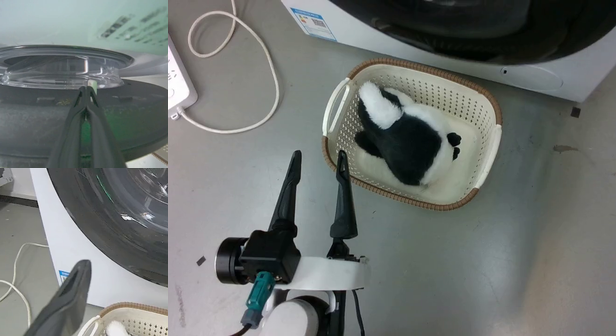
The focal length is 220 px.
The estimated depth of point (70, 221) from the camera is 50.3cm.
Judging by eye, point (48, 192) is 48.5cm from the camera.
From where the picture was taken, point (40, 225) is about 115.2cm away.
From the viewpoint of this photo, point (12, 228) is 116.5cm away.
Of point (50, 210) and point (5, 189), the camera is farther from point (5, 189).
